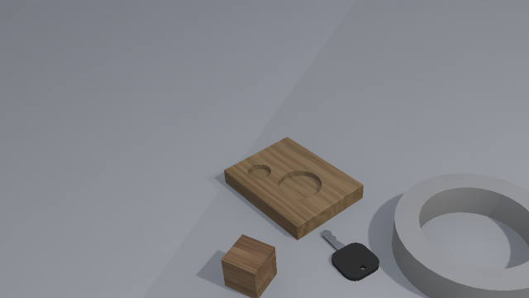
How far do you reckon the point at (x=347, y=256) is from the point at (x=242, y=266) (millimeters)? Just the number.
77
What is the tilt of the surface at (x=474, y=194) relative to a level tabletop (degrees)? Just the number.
90
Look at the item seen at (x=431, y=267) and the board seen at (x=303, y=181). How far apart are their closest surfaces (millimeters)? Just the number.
35
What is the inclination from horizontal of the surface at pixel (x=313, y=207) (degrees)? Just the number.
0
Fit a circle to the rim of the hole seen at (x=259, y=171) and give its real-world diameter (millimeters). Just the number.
19
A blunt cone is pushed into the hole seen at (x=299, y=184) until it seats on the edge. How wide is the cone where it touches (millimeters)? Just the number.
34
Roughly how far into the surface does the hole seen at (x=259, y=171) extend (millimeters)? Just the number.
5
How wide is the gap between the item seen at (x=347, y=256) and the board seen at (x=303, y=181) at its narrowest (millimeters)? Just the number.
7
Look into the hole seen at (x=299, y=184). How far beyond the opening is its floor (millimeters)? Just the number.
5
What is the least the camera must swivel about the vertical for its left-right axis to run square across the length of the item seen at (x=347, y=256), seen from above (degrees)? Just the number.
30
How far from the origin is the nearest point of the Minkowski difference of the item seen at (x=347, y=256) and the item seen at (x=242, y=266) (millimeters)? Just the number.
38
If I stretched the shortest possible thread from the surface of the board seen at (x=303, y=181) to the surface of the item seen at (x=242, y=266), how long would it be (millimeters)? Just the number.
33
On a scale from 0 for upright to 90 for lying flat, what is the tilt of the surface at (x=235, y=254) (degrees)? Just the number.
90
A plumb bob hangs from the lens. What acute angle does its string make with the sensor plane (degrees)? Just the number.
36
